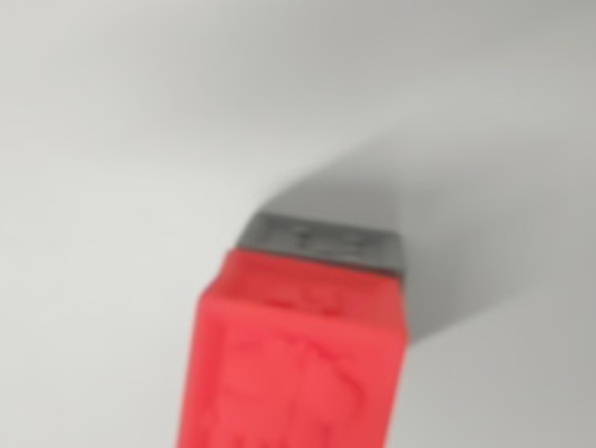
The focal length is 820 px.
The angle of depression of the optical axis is 78 deg.
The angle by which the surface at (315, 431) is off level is 2 deg.
